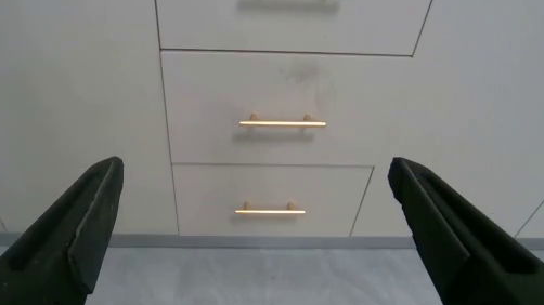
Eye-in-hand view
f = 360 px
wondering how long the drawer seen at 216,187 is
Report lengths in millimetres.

427 mm

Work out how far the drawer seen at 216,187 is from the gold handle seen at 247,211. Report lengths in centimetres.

9 cm

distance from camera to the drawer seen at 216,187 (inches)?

31 in

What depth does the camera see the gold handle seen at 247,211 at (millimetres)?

814 mm

